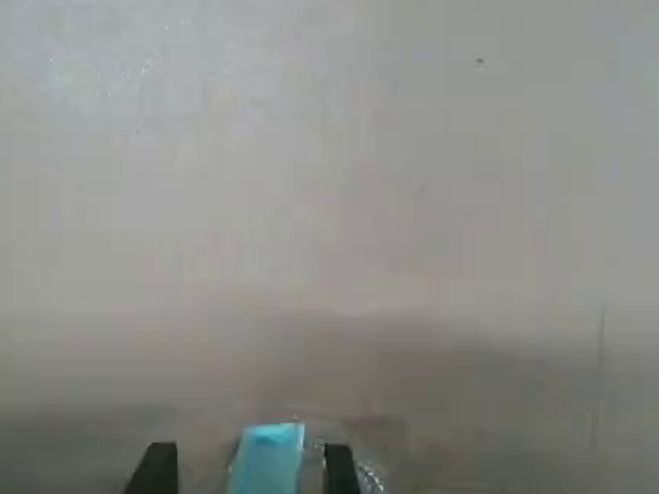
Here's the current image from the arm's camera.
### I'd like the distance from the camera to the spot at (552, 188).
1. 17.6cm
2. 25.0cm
2. 25.0cm

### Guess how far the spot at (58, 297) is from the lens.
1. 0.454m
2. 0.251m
2. 0.251m

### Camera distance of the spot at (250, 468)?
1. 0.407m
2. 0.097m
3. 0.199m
3. 0.199m

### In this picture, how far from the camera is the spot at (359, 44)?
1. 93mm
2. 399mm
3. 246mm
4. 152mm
3. 246mm

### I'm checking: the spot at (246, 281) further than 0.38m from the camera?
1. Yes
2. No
2. No

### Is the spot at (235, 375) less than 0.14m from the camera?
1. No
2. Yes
1. No

